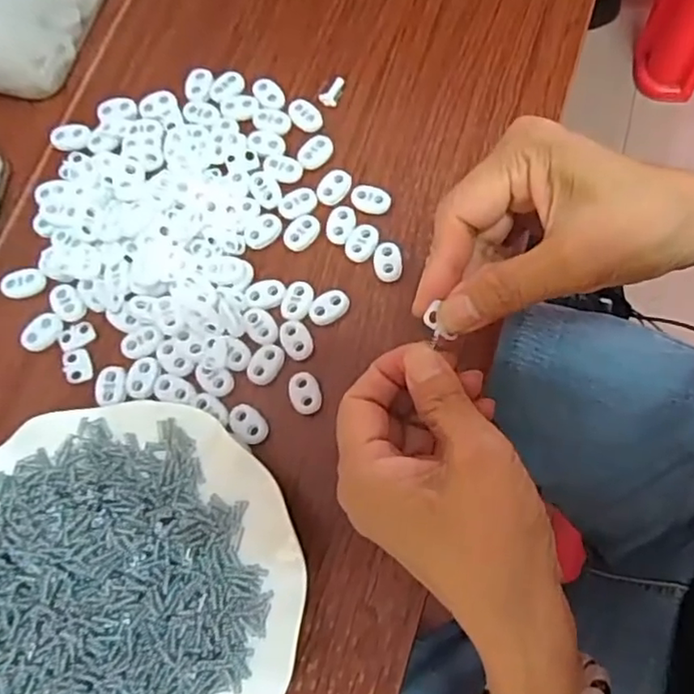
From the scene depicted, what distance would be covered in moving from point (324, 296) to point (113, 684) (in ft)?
0.678

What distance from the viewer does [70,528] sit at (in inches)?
12.71

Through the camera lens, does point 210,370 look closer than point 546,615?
No

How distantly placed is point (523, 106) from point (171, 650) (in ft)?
1.144

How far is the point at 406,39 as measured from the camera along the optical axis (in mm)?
402

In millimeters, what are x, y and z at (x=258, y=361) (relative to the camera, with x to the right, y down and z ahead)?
(-42, 9, 349)

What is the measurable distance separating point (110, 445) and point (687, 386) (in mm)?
356

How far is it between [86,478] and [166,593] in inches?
2.72

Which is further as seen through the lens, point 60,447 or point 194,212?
point 194,212

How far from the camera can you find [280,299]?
0.358 meters

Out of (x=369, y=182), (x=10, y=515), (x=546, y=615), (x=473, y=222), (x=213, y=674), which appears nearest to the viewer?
(x=546, y=615)

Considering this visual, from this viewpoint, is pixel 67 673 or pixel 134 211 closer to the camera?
pixel 67 673

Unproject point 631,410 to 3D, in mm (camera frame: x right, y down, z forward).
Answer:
(199, 45, 400)

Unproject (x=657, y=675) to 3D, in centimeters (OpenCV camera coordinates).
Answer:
(19.0, 20.3, 34.1)

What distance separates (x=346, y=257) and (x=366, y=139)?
0.255 feet

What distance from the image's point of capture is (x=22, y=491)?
0.332 meters

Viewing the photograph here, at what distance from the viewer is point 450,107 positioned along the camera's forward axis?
1.252 ft

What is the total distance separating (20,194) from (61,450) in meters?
0.165

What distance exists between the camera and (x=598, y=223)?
0.730 ft

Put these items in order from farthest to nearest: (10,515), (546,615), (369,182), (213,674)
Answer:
(369,182) > (10,515) > (213,674) > (546,615)

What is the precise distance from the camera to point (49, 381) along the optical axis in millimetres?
372

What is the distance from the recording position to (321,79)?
1.312 feet

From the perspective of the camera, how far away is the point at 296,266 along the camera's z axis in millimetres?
367
